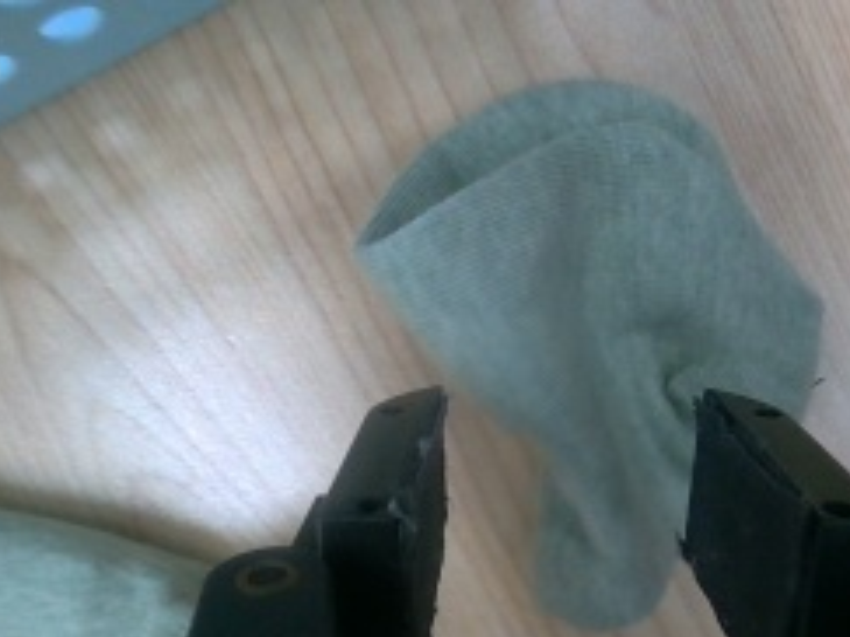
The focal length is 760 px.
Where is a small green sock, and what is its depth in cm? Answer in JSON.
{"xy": [578, 264], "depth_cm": 13.2}
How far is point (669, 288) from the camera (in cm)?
13.7
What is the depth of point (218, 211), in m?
0.140
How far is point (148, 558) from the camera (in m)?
0.135
